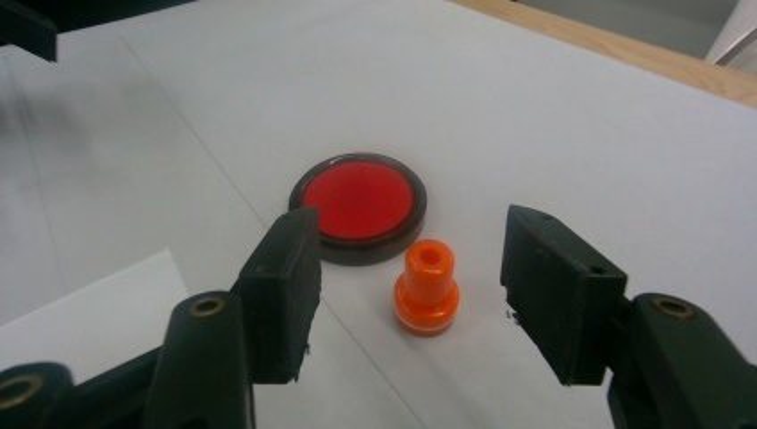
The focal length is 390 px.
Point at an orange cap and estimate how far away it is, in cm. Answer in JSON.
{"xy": [427, 292], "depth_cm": 14.3}
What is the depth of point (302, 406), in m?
0.140
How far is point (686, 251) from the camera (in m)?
0.178
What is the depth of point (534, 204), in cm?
20.2
